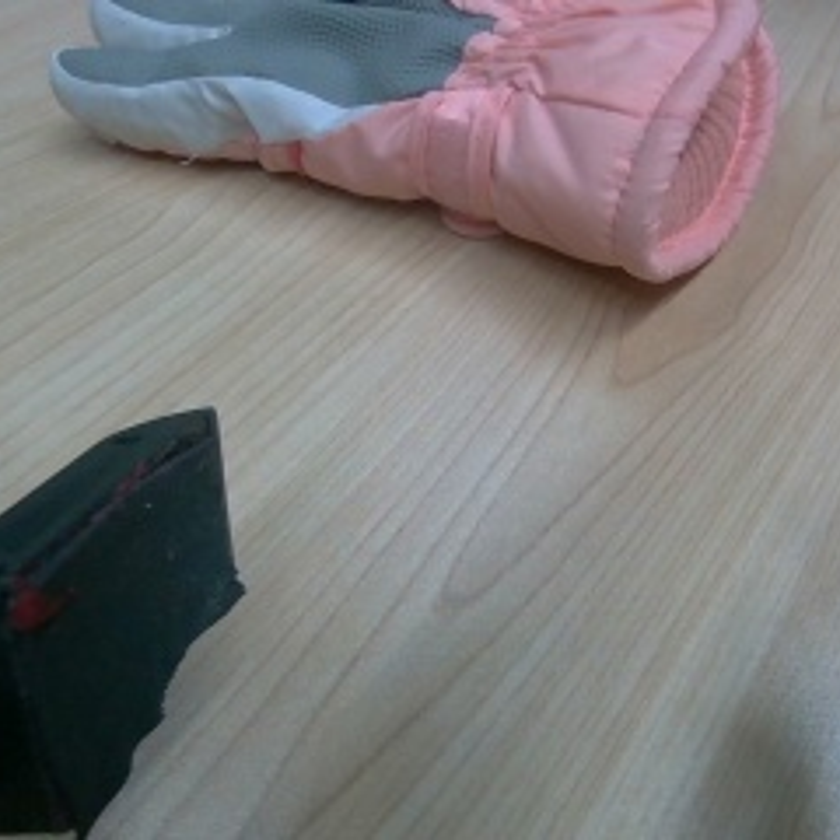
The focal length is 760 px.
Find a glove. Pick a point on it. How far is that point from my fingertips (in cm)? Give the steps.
Where the fingertips would meet: pixel (572, 471), depth ≈ 11.4 cm
Glove: pixel (561, 113), depth ≈ 15.9 cm
Forward = object depth − fingertip depth = 15.9 − 11.4 = 4.5 cm
Right of the fingertips ≈ 0.2 cm
Down from the fingertips ≈ -7.2 cm
Distance = √(forward² + right² + down²) = √(4.5² + 0.2² + (-7.2)²) = 8.5 cm
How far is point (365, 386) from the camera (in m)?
0.159
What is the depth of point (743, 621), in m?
0.124
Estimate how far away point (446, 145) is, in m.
0.172
